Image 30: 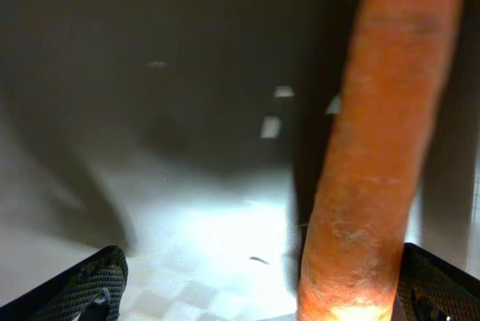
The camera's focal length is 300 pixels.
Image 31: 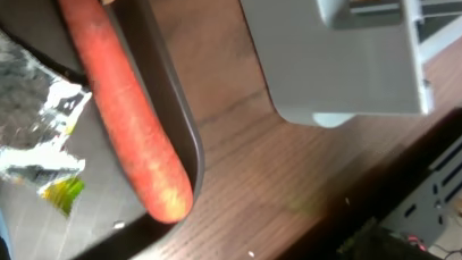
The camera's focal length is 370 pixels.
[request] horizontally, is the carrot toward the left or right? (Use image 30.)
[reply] Right
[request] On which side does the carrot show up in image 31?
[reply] Left
